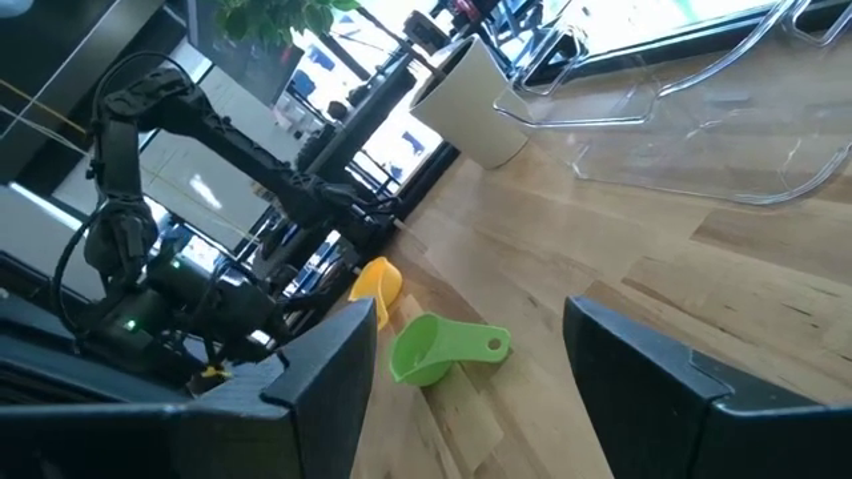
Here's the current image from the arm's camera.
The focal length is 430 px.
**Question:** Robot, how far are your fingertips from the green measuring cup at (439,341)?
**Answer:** ~0.267 metres

